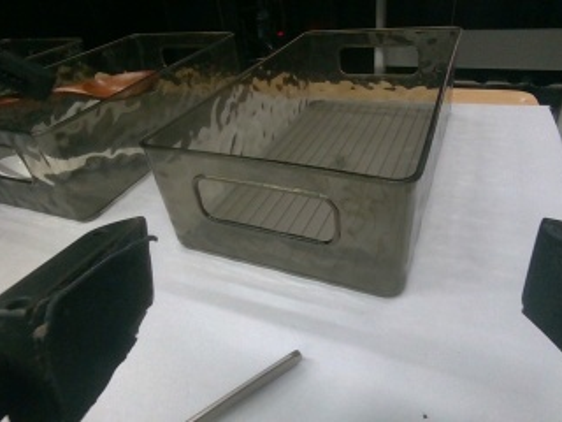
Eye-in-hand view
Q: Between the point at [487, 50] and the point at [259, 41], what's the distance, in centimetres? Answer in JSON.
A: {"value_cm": 105.4}
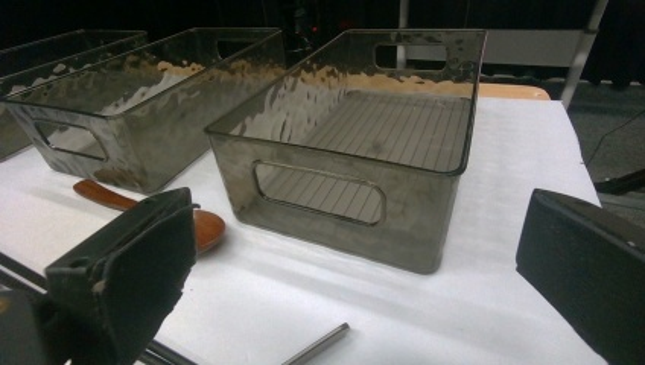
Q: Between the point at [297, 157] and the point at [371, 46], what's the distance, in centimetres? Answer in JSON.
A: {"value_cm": 26.4}
